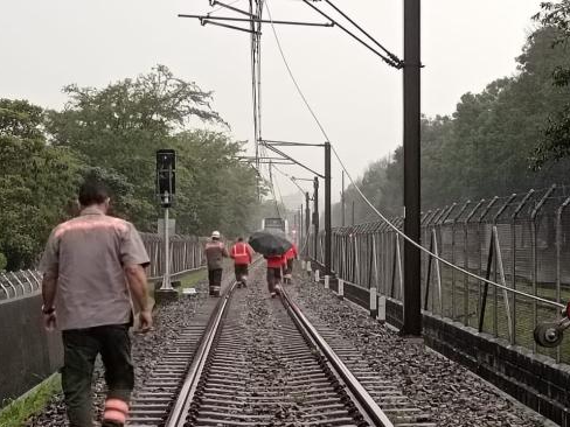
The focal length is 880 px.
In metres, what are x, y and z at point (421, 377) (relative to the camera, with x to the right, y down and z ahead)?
(1.70, 2.05, 10.94)

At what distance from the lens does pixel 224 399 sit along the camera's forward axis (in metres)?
9.47

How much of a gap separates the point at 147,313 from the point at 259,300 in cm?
2071

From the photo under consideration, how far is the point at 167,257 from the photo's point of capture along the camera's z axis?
2597 centimetres

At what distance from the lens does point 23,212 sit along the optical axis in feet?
127

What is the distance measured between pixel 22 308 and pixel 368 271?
632 inches

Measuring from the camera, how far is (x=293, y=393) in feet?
32.2

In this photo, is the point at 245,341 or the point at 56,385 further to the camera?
the point at 245,341

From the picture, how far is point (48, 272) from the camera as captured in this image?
228 inches

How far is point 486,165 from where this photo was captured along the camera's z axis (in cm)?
6741

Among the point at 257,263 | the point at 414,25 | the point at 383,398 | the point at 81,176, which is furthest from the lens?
the point at 257,263

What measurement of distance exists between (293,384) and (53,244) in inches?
211

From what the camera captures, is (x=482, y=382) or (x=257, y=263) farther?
(x=257, y=263)

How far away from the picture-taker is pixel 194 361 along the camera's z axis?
12030mm

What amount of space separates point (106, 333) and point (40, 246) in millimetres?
36722

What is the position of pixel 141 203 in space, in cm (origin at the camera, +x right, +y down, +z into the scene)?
(-816, -57, 5071)

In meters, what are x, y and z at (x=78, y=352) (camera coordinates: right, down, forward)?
(-1.33, 0.90, 5.76)

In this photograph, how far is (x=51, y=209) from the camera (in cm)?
3963

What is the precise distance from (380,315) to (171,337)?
497cm

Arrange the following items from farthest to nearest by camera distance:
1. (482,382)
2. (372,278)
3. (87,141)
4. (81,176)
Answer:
(87,141) → (81,176) → (372,278) → (482,382)

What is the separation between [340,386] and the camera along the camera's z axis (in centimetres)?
987

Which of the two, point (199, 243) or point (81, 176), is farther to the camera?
point (199, 243)

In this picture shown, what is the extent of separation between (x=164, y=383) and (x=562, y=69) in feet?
41.3
